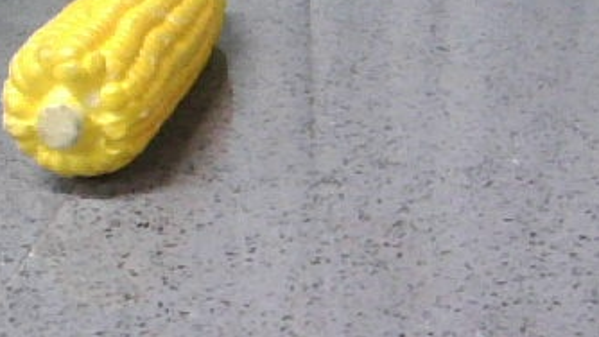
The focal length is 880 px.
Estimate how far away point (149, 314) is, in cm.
23.7
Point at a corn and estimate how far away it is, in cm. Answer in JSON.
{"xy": [117, 61], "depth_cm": 27.5}
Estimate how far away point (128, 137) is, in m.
0.280
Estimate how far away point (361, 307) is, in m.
0.239
